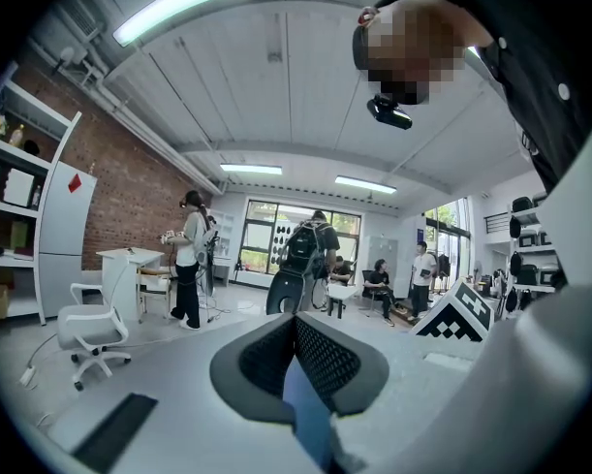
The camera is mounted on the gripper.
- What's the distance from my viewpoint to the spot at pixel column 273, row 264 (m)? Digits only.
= 4.66
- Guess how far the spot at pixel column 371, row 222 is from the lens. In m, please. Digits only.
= 4.58
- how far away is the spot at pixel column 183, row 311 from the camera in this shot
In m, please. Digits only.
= 1.54
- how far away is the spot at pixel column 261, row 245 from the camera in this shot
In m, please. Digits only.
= 4.72
